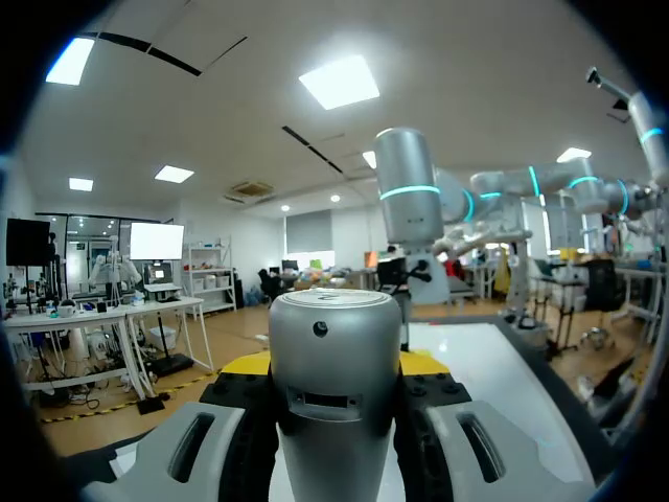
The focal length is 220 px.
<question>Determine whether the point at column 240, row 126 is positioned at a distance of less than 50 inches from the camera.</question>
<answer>no</answer>
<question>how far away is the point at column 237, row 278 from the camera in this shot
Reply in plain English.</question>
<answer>In camera coordinates, the point at column 237, row 278 has a depth of 511.3 centimetres.</answer>
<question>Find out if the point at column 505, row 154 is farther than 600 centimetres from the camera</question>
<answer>no</answer>
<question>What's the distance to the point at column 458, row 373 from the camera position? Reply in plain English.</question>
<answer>The distance from the camera to the point at column 458, row 373 is 38.9 centimetres.</answer>
